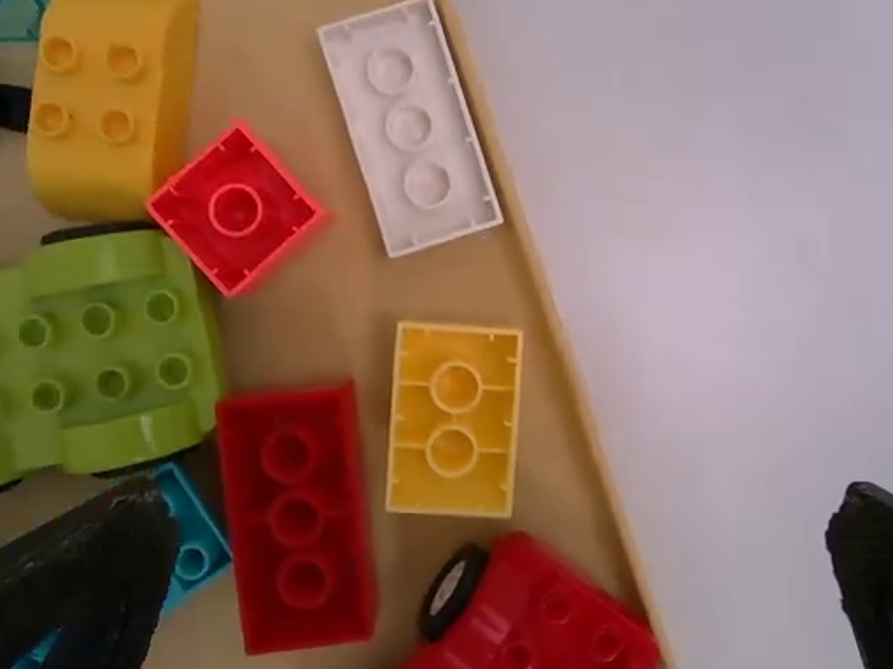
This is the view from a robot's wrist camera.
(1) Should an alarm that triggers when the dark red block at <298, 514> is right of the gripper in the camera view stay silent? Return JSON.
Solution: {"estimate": "yes"}
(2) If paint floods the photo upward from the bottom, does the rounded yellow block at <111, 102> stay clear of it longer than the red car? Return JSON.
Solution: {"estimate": "yes"}
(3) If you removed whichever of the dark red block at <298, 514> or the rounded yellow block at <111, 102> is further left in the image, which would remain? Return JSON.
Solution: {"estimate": "the dark red block"}
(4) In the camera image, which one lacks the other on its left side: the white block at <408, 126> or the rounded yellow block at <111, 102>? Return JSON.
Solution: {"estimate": "the rounded yellow block"}
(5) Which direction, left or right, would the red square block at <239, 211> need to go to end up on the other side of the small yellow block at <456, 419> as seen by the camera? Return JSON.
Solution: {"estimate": "right"}
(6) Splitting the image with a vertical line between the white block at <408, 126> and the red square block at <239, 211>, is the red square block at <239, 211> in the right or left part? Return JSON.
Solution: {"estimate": "left"}
